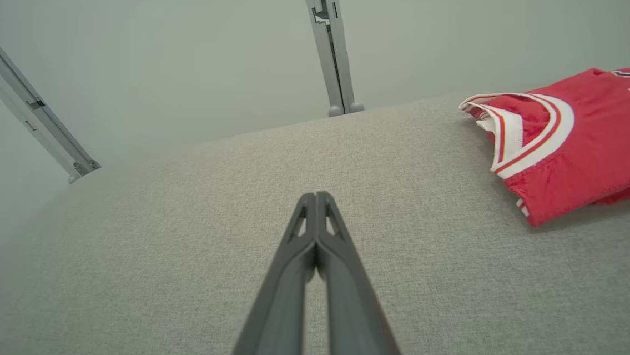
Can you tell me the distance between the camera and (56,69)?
0.810m

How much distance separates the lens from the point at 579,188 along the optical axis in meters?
0.204

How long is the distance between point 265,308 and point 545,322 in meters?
0.212

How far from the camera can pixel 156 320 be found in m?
0.246

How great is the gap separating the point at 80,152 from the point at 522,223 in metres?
1.337

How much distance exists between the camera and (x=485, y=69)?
2.323ft

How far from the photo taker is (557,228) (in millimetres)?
221

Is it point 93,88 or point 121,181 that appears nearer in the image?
point 121,181

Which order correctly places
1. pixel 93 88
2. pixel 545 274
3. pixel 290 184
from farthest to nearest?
pixel 93 88 → pixel 290 184 → pixel 545 274

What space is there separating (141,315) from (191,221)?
11.4 centimetres

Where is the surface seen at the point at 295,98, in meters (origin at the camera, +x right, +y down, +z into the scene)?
(-0.057, -0.236, 0.817)

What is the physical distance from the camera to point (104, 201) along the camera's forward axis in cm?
44.2

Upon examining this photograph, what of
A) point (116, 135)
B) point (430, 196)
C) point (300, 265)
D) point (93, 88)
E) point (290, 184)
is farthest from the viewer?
point (116, 135)

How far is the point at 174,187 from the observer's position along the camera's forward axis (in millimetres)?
412

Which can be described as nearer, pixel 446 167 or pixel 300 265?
pixel 300 265

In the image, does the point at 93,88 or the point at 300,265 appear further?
the point at 93,88

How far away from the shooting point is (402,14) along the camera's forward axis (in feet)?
2.164

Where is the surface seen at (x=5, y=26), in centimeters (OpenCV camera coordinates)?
(-91.1, -44.6, 72.1)

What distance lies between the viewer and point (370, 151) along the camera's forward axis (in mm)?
357

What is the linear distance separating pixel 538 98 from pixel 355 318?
1.084 ft

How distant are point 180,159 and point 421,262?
0.440 m

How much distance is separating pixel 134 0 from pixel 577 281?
96.6 centimetres

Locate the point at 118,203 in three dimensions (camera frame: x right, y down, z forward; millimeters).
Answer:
(-313, 41, 423)
